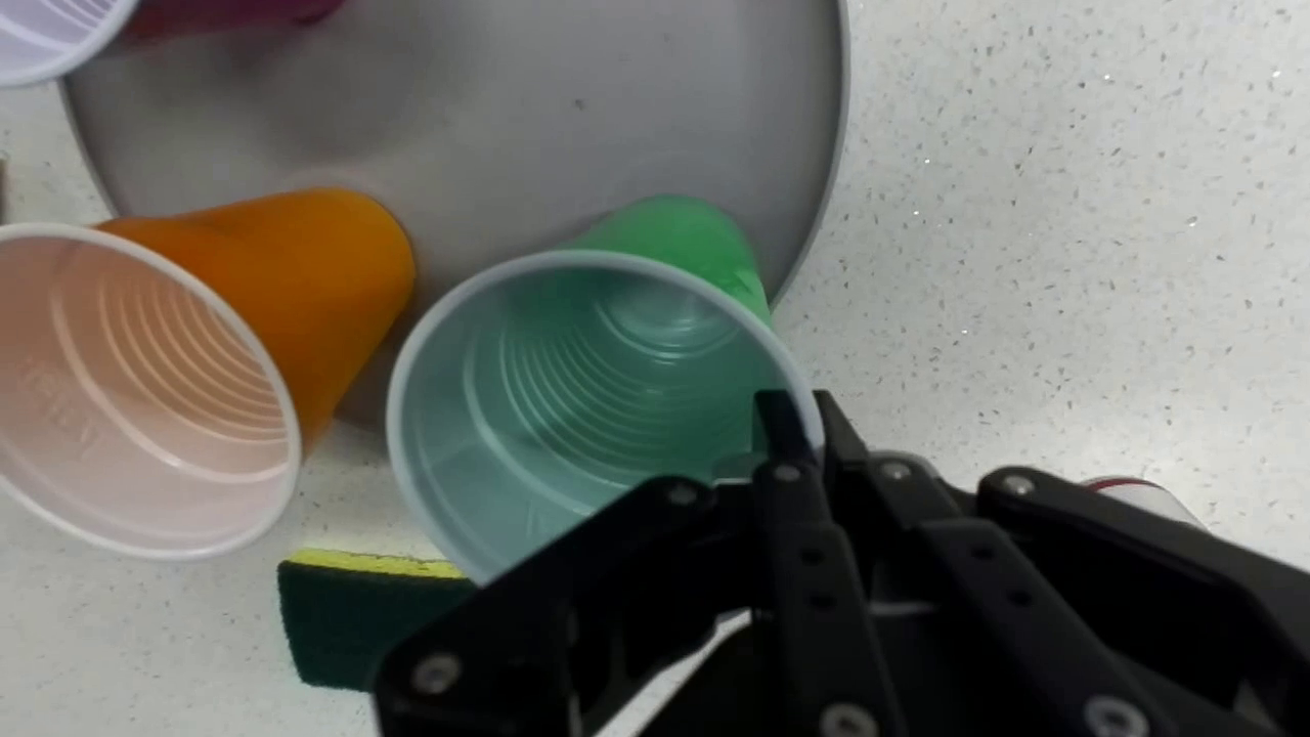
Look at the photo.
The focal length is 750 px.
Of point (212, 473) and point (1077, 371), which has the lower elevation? point (1077, 371)
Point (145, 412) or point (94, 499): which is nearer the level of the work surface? point (145, 412)
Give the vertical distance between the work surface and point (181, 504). 103 mm
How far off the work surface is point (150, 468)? 95 mm
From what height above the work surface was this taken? 273 mm
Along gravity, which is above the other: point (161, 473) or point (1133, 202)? point (161, 473)
